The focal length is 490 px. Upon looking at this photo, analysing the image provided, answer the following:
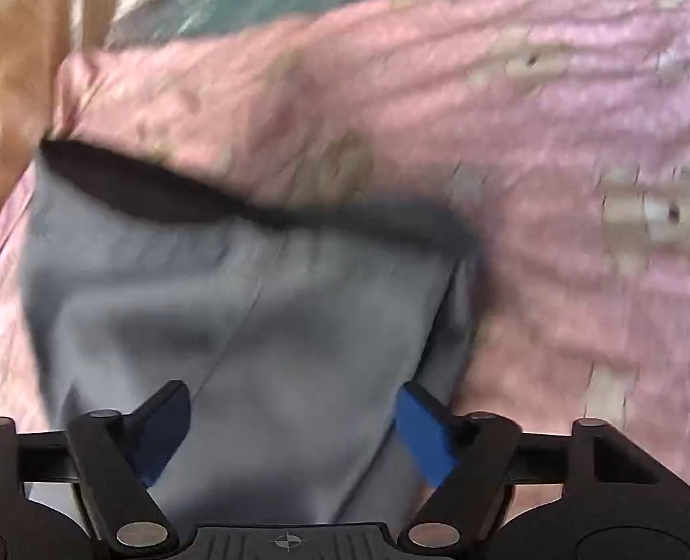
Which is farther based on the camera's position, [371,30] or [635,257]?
[371,30]

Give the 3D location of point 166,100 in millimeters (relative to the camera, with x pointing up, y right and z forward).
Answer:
(173, -166, 429)

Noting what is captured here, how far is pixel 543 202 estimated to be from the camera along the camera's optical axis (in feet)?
0.658

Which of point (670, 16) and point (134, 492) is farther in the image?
point (670, 16)

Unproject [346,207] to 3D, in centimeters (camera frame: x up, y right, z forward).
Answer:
(3.7, 0.1, 24.8)

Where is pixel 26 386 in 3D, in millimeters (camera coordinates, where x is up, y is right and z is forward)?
(-89, -265, 346)

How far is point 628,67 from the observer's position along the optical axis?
0.672ft

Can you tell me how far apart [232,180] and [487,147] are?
167 millimetres

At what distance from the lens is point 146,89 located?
0.473 m

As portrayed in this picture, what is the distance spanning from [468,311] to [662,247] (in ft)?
0.279

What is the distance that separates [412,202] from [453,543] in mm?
189

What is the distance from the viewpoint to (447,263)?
0.198 m

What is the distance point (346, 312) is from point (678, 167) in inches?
6.35

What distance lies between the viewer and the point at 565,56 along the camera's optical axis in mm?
225

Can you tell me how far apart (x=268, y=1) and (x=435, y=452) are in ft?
1.530

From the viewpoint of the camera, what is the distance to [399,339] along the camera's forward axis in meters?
0.197

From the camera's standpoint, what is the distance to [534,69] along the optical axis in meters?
0.231

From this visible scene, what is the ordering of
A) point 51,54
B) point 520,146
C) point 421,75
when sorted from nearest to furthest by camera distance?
point 520,146, point 421,75, point 51,54

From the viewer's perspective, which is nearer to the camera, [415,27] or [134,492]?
[134,492]

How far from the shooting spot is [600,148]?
0.644 ft

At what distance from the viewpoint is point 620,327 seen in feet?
0.538

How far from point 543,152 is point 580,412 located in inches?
4.59

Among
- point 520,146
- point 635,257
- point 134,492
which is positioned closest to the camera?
point 134,492
